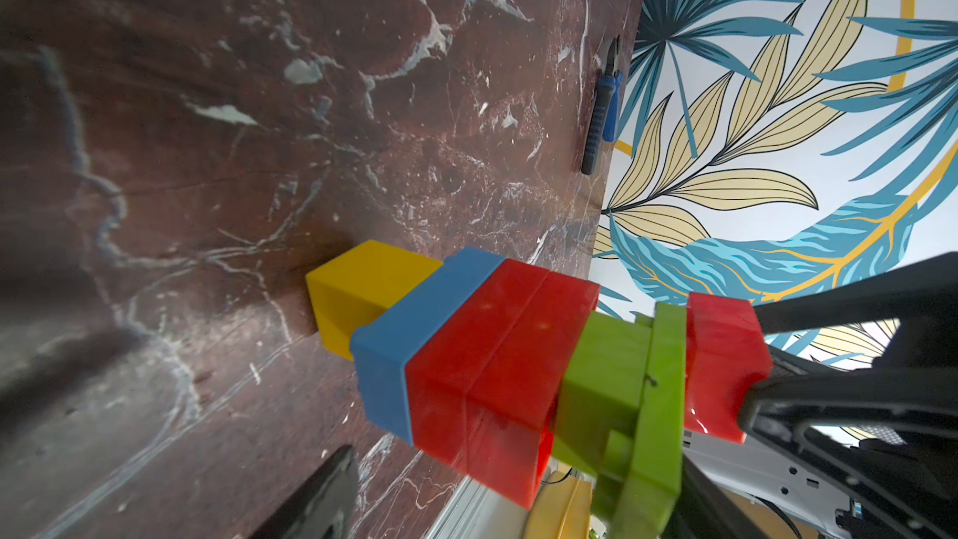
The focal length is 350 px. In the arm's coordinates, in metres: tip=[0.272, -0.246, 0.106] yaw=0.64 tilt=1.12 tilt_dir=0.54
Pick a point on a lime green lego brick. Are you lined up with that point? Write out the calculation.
Lime green lego brick: at (604, 378)
Going straight down, the gripper lands at: (499, 455)
Offset right in the picture ≈ 0.018 m
Offset up in the picture ≈ 0.020 m
Picture right, in the arm's axes = (cos(yaw), sin(yaw)) = (cos(0.64), sin(0.64)) = (0.802, 0.597)
Picture up, in the arm's axes = (-sin(yaw), cos(yaw)) = (-0.597, 0.802)
Move = offset right × picture right + offset up × picture up = 0.018 × (0.802, 0.597) + 0.020 × (-0.597, 0.802) = (0.002, 0.027) m
Goal = tip + move = (0.272, -0.246) + (0.002, 0.027) = (0.274, -0.219) m
Length of the move = √(0.002² + 0.027²) = 0.027 m
Lined up (within 0.02 m)? 0.027 ≥ 0.02, so no
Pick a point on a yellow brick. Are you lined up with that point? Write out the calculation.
Yellow brick: at (373, 275)
Going straight down, the gripper lands at: (499, 455)
Offset right in the picture ≈ 0.027 m (measured in the arm's xy plane; from this camera angle, the point appears left of the landing spot)
Offset up in the picture ≈ 0.020 m
Picture right, in the arm's axes = (cos(yaw), sin(yaw)) = (cos(0.64), sin(0.64)) = (0.802, 0.597)
Picture up, in the arm's axes = (-sin(yaw), cos(yaw)) = (-0.597, 0.802)
Move = offset right × picture right + offset up × picture up = 0.027 × (0.802, 0.597) + 0.020 × (-0.597, 0.802) = (0.010, 0.032) m
Goal = tip + move = (0.272, -0.246) + (0.010, 0.032) = (0.282, -0.214) m
Length of the move = √(0.010² + 0.032²) = 0.034 m
Lined up (within 0.02 m)? 0.034 ≥ 0.02, so no
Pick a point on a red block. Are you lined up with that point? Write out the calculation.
Red block: at (727, 349)
Going straight down, the gripper lands at: (499, 455)
Offset right in the picture ≈ 0.047 m
Offset up in the picture ≈ 0.018 m
Picture right, in the arm's axes = (cos(yaw), sin(yaw)) = (cos(0.64), sin(0.64)) = (0.802, 0.597)
Picture up, in the arm's axes = (-sin(yaw), cos(yaw)) = (-0.597, 0.802)
Move = offset right × picture right + offset up × picture up = 0.047 × (0.802, 0.597) + 0.018 × (-0.597, 0.802) = (0.027, 0.042) m
Goal = tip + move = (0.272, -0.246) + (0.027, 0.042) = (0.299, -0.204) m
Length of the move = √(0.027² + 0.042²) = 0.050 m
Lined up (within 0.02 m)? 0.050 ≥ 0.02, so no
